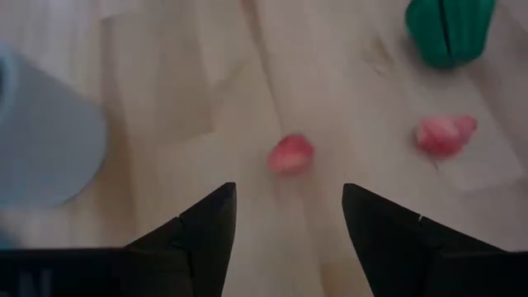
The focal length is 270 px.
[request] Needed: the hand-frame displacement taking the fingertips to the green toy vegetable. No need to be exact. Use a full sentence.
[reply] From the current fingertip position, the green toy vegetable is reached by moving 0.10 meters right, 0.07 meters up and 0.09 meters forward.
[request] The larger red fruit at pixel (290, 157): how far in front of the fingers, along the direction the hand points? No need to be exact. Use a full sentence.
[reply] Projected onto the approach axis, the distance from the fingertips to the larger red fruit at pixel (290, 157) comes to 0.06 meters.
